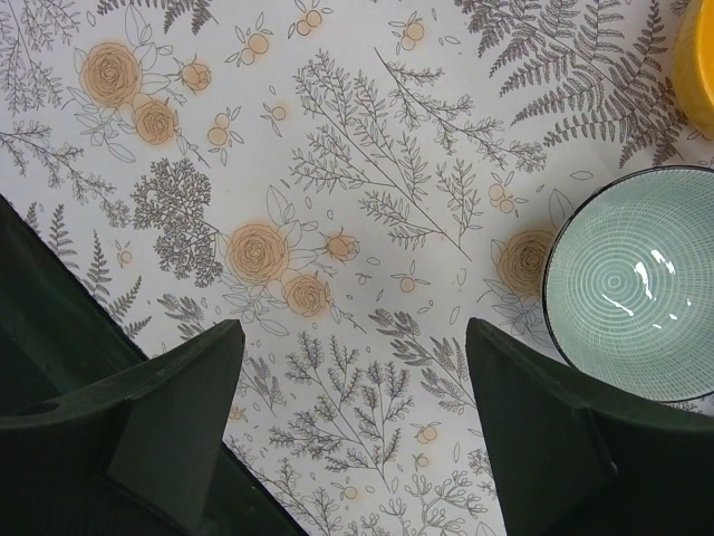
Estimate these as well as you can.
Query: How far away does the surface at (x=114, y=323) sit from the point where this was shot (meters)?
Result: roughly 0.299 m
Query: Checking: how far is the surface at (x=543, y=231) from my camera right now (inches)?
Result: roughly 10.2 in
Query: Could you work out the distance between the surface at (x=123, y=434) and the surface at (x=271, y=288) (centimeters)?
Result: roughly 21.0 cm
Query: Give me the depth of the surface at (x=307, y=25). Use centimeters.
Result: roughly 25.9 cm
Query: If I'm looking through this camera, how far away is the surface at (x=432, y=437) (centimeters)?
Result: roughly 28.5 cm
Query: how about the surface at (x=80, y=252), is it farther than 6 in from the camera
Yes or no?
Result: yes
